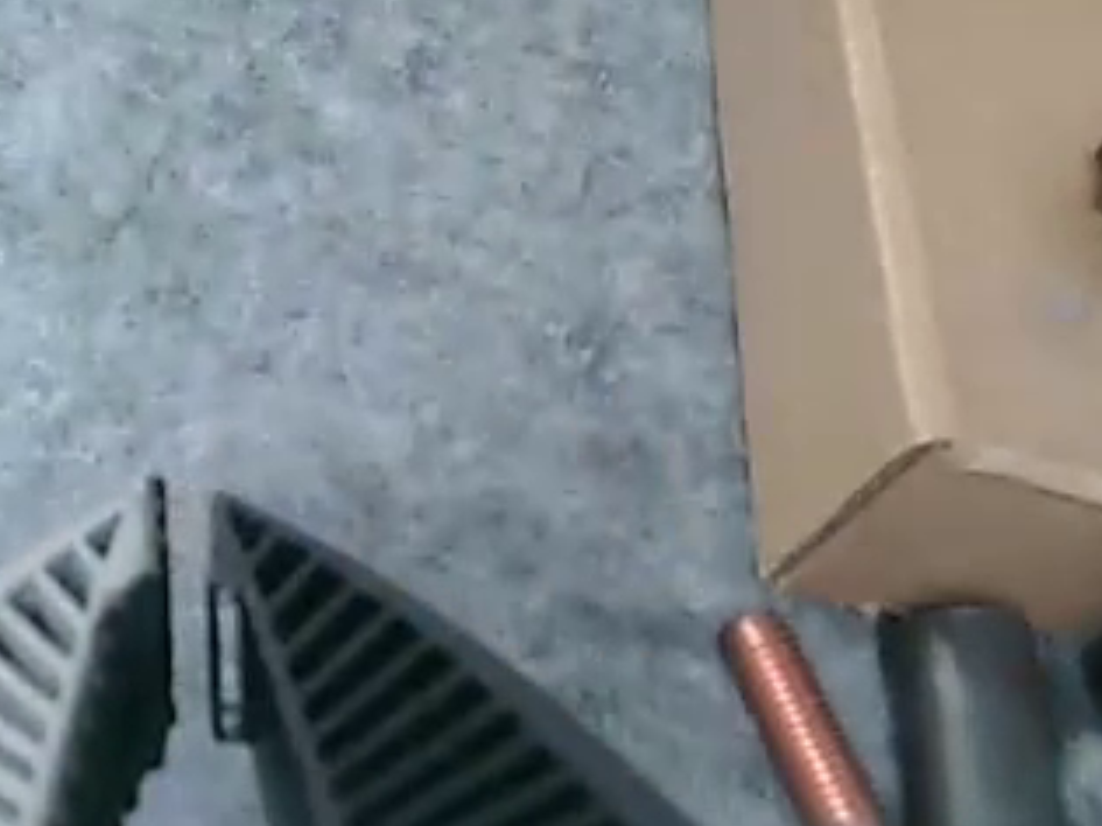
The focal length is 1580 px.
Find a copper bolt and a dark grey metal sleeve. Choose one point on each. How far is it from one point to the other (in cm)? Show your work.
Copper bolt: at (816, 761), depth ≈ 18.9 cm
Dark grey metal sleeve: at (963, 670), depth ≈ 19.7 cm
Difference across the image ≈ 2.3 cm
Depth difference = 19.7 − 18.9 = 0.8 cm
Distance = √(difference across the image² + depth difference²) = √(2.3² + 0.8²) = 2.4 cm
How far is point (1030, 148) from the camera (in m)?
0.283
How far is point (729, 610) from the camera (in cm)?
20.6
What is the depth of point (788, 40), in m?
0.240
